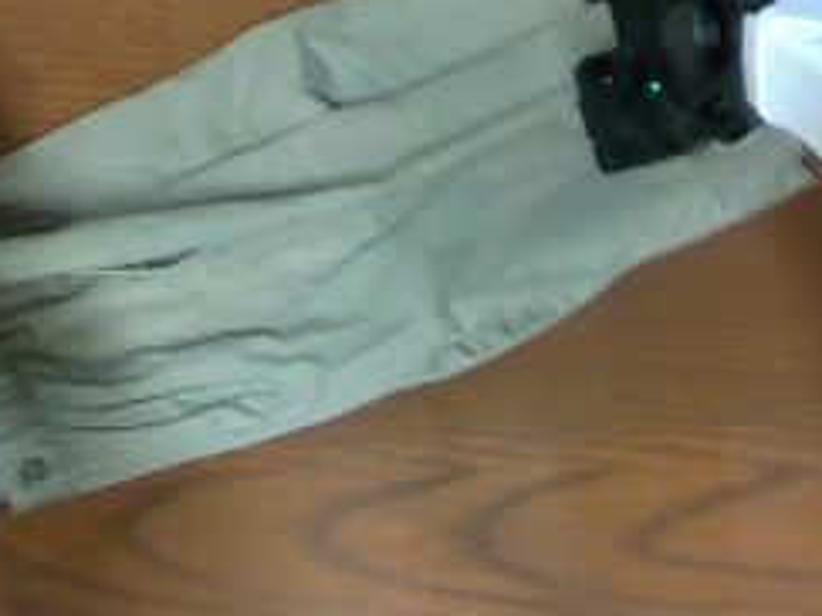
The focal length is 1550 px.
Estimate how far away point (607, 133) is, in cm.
88.0
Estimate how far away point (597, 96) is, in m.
0.882
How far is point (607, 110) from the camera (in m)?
0.882
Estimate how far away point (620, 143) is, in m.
0.880
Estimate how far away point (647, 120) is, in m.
0.876
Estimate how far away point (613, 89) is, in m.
0.885
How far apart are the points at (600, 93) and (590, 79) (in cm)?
1.0
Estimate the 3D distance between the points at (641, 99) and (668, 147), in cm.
3.5
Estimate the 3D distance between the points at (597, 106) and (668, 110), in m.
0.047
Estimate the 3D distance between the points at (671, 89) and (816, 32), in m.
0.179
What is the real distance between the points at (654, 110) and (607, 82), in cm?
3.7
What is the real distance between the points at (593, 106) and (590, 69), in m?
0.022
